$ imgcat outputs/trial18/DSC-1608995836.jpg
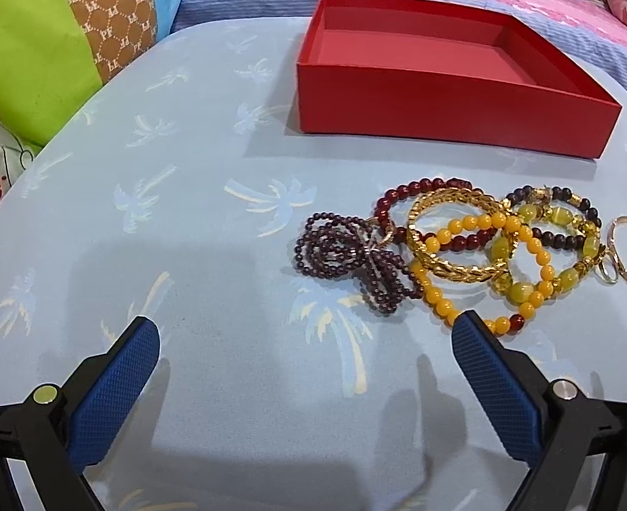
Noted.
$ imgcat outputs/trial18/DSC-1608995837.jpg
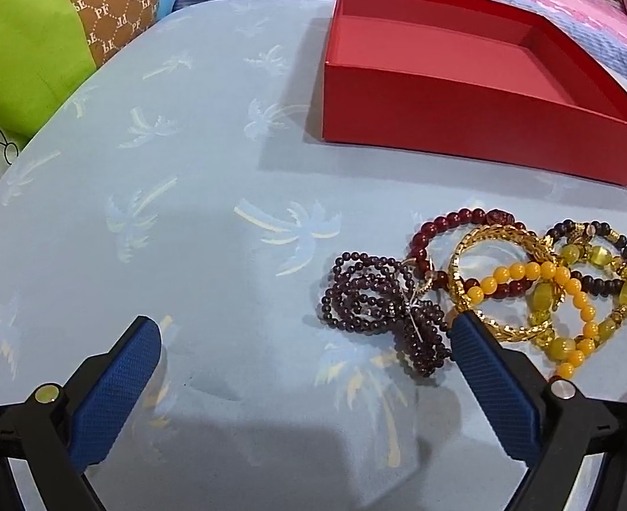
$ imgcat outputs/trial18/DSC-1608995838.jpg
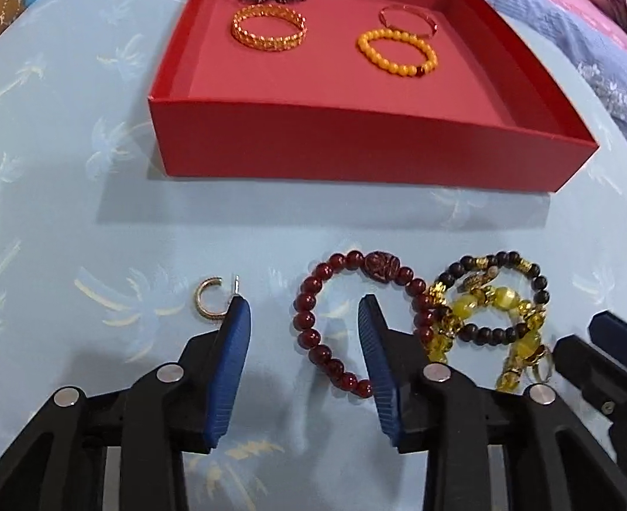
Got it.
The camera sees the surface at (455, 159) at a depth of 16.3 centimeters.
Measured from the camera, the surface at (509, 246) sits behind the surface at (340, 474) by 5.8 centimeters.
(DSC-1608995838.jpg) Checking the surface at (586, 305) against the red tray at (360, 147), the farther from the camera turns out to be the surface at (586, 305).
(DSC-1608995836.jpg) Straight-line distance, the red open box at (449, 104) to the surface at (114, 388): 22.2 centimeters.
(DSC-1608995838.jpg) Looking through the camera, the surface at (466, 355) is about 15.1 centimeters away.
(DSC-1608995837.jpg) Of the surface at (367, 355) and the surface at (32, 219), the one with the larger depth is the surface at (32, 219).
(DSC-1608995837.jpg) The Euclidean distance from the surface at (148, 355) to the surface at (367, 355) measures 7.9 centimeters.
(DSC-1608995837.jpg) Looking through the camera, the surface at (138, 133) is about 20.4 centimeters away.
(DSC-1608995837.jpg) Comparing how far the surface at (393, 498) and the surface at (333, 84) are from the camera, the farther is the surface at (333, 84).
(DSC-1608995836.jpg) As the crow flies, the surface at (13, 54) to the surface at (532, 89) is 40.9 centimeters.
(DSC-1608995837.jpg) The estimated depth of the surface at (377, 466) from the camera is 10.9 centimeters.
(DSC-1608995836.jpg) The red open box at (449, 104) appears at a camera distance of 19.9 centimeters.
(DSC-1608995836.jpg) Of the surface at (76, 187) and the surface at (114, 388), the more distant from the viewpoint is the surface at (76, 187).
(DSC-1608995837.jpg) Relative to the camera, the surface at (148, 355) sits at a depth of 10.4 centimeters.
